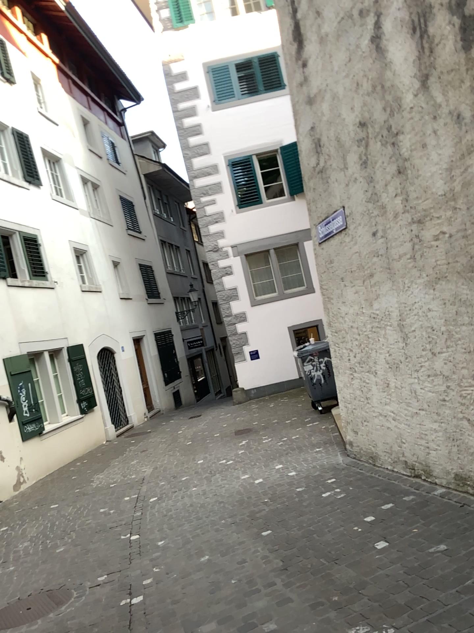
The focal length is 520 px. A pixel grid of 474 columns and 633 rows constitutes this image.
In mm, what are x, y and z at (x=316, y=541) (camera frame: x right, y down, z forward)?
(608, 1755, 3973)

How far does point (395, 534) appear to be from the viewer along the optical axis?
363cm

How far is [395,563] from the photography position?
320 cm

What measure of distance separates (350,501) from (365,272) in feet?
6.85

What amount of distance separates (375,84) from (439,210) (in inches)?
48.7

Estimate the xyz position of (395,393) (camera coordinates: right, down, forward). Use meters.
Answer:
(1.44, 0.75, 4.73)

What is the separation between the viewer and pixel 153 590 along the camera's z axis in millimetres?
4082

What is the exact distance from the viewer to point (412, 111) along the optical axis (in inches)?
143

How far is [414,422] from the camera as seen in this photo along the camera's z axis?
4.47m

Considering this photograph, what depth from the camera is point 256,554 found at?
13.6ft

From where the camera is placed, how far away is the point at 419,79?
3.49m

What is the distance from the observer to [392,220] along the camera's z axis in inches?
166

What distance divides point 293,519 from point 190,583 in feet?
3.56

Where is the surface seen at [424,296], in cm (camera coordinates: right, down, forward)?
(142, -10, 395)

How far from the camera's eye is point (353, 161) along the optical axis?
15.6 feet
